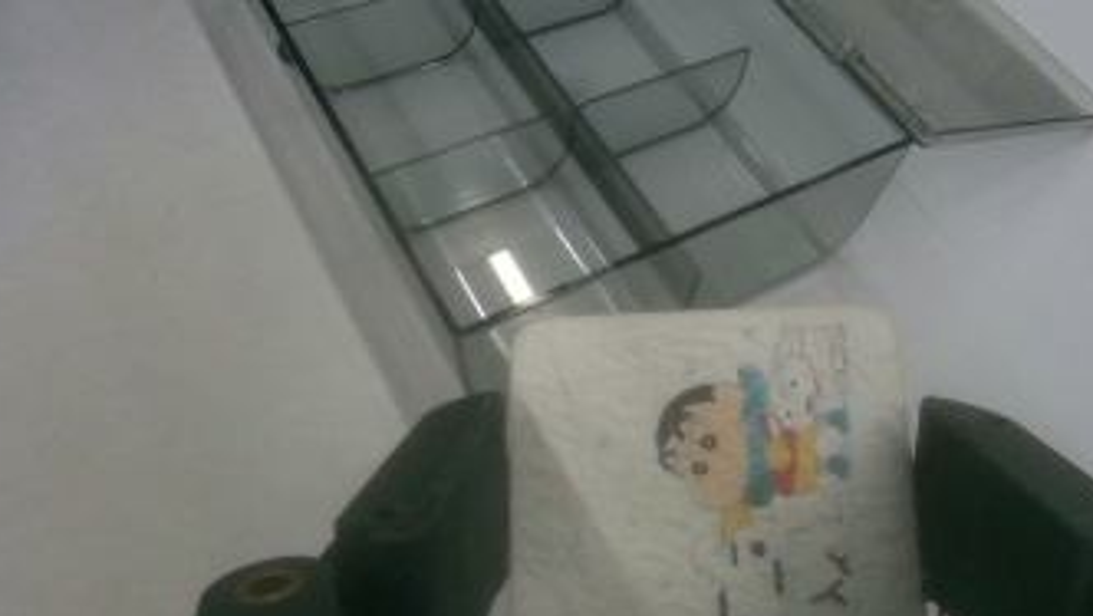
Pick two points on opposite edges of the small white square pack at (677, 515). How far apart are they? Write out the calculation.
True span ≈ 5.0 cm
Opposite edges: (512, 521), (910, 509)
Span in the image = √((910 − 512)² + (521 − 509)²) = 398 px
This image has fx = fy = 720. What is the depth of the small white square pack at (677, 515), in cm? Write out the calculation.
Depth = focal length × true span ÷ span in the image = 720 × 5.0 ÷ 398 = 9.0 cm
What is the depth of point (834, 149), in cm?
23.1
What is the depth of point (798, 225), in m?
0.18
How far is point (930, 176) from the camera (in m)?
0.23
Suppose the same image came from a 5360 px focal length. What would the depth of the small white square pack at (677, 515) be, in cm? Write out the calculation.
Depth = focal length × true span ÷ span in the image = 5360 × 5.0 ÷ 398 = 67.3 cm
